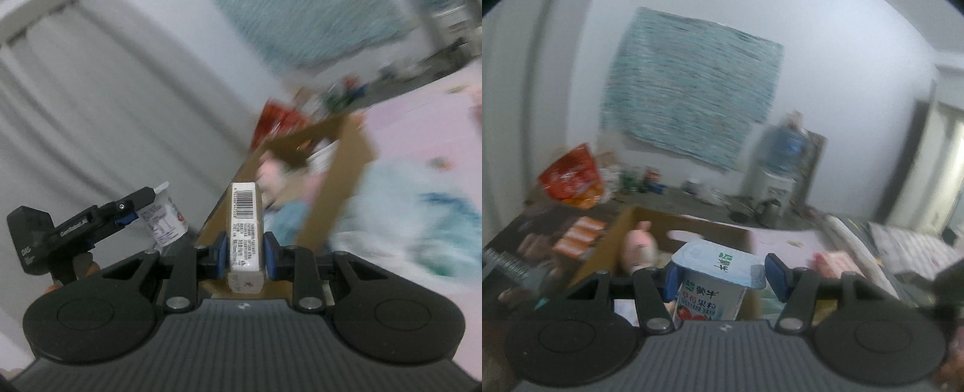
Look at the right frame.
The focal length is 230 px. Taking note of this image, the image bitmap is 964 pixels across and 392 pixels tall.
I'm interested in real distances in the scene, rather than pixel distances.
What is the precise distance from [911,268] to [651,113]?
1857 millimetres

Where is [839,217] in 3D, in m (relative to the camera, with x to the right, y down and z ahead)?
(0.423, 0.046, 0.799)

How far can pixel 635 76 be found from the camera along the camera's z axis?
1.432m

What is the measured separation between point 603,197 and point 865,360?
165.4 cm

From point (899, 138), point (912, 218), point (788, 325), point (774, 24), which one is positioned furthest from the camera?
point (912, 218)

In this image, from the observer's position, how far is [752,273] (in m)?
0.119

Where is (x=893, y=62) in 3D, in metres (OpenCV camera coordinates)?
(1.749, -1.517, 1.547)

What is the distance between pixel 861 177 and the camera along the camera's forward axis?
2.100 m

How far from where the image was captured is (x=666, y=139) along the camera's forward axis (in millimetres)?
1708

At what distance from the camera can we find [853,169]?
2.043 metres

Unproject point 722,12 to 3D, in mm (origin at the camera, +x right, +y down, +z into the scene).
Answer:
(-54, -1541, 1312)

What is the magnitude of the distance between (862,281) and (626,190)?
1.787 meters

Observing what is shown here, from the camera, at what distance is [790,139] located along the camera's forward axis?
5.411 ft

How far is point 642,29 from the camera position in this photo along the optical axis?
49.71 inches

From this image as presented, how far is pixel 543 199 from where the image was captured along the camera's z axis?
633 mm

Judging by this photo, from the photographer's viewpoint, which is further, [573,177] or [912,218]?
[912,218]

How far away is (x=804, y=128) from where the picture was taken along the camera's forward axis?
1.811 metres

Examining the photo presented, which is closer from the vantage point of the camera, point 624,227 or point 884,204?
point 624,227

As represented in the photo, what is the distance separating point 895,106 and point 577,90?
284.4 cm

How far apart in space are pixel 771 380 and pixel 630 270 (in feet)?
1.362

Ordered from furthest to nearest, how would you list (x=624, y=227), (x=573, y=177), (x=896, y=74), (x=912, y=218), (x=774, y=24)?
(x=912, y=218) > (x=896, y=74) > (x=774, y=24) > (x=573, y=177) > (x=624, y=227)

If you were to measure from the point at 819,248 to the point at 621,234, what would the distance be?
62.8 centimetres

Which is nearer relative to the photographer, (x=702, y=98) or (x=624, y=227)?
(x=624, y=227)
